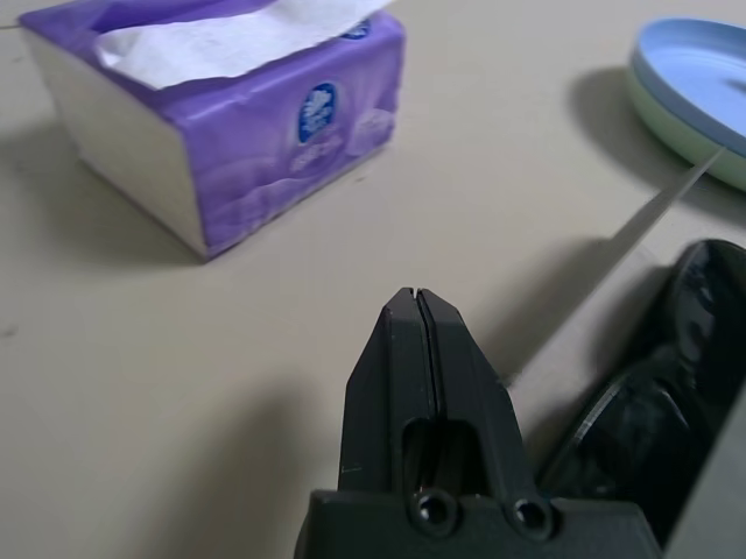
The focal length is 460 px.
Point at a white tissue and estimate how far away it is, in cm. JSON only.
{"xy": [167, 55], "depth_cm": 14.5}
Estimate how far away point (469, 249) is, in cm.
20.5
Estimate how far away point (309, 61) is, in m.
0.167
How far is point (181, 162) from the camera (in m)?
0.146
